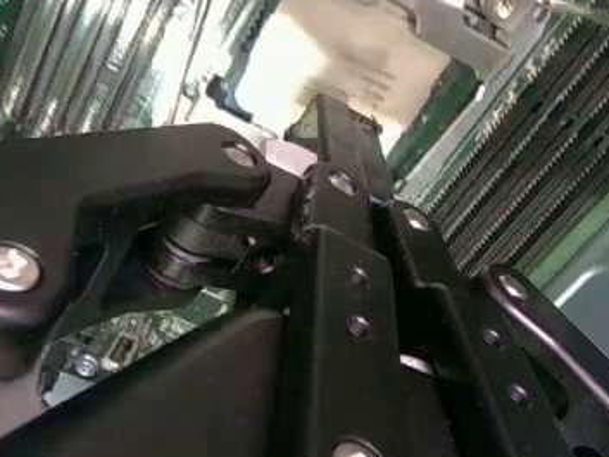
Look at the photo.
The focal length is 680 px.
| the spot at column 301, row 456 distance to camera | 6.4 cm |
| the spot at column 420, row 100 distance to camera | 17.1 cm |
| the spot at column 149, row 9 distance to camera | 16.4 cm |
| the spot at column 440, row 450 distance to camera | 8.2 cm |
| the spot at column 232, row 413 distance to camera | 7.2 cm |
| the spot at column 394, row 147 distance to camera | 18.6 cm |
